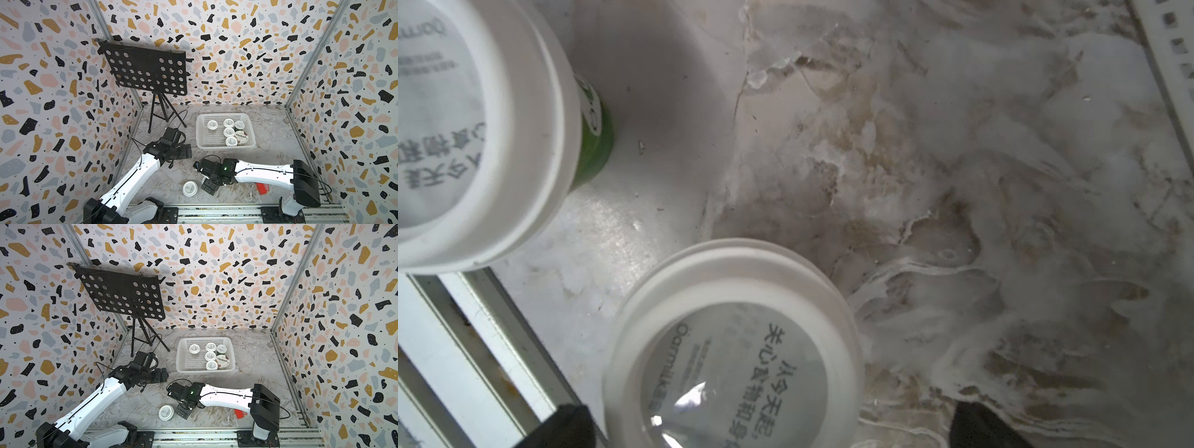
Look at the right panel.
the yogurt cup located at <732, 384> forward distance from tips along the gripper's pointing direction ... 13 millimeters
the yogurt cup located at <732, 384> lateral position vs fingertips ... 13 millimeters to the left
